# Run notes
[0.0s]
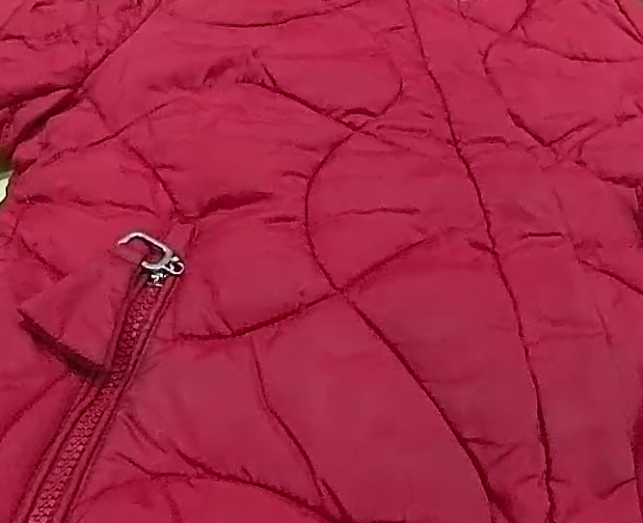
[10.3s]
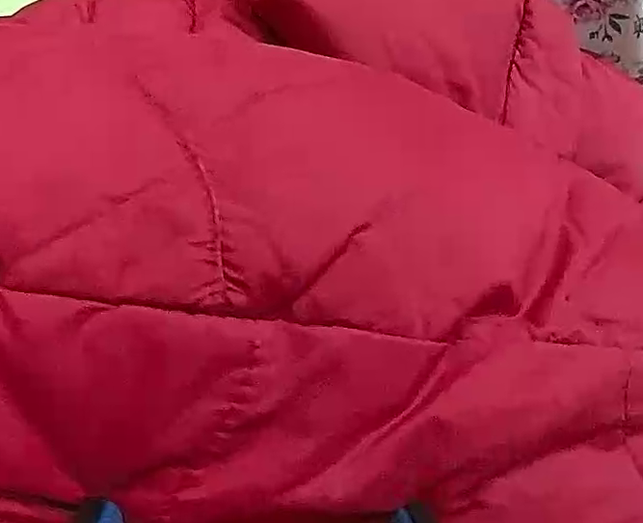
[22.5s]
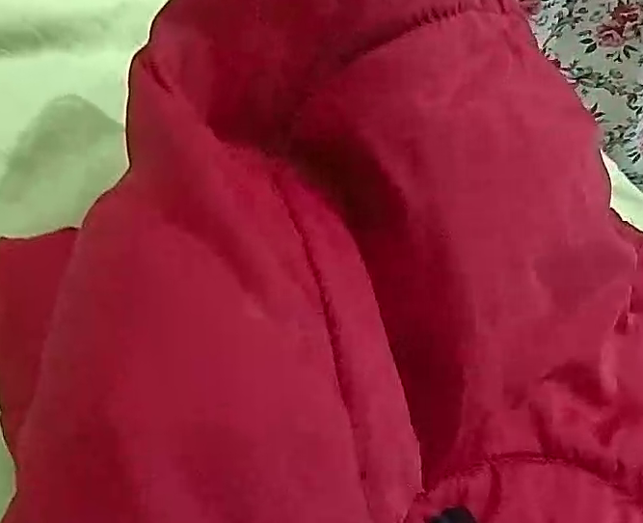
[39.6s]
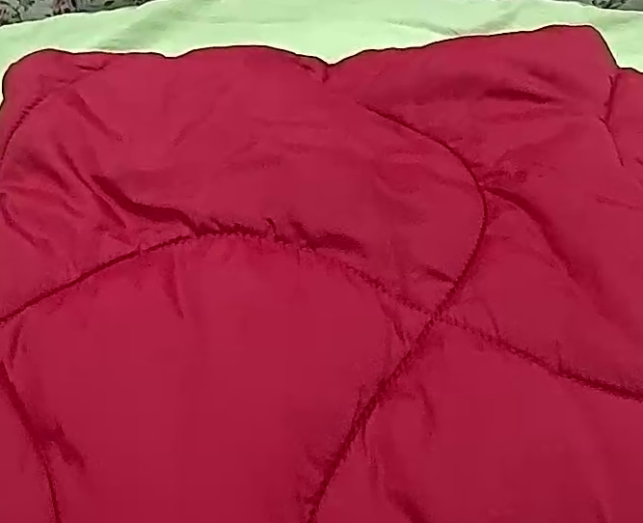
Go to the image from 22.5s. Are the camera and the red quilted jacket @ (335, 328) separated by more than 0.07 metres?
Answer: Yep.
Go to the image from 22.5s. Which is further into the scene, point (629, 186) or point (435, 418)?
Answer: Point (629, 186).
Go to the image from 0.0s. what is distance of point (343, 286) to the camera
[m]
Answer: About 0.24 metres.
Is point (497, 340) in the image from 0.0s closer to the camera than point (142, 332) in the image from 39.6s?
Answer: Nope.
